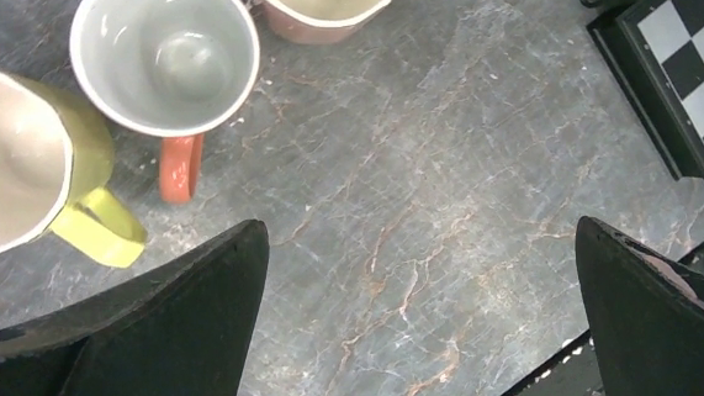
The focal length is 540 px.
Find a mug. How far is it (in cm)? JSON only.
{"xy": [5, 143], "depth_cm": 30.6}
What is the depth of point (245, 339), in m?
0.131
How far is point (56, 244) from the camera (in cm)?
33.0
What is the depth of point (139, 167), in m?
0.341
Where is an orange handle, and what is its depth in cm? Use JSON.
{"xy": [180, 148], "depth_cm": 27.2}
